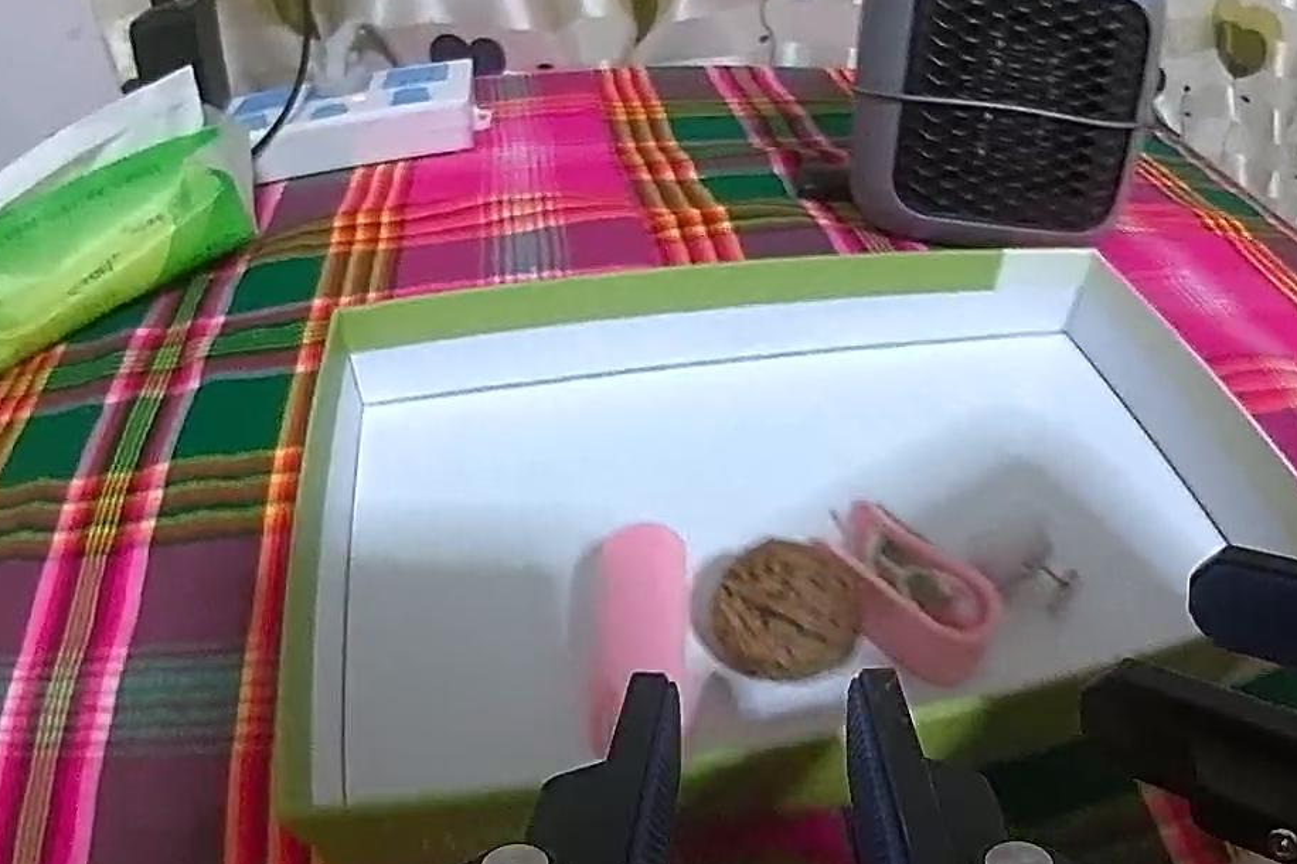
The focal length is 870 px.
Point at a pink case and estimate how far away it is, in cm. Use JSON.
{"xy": [945, 648], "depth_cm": 17.9}
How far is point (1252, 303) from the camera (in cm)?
34.0
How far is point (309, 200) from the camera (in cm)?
33.6
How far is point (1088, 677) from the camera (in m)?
0.154
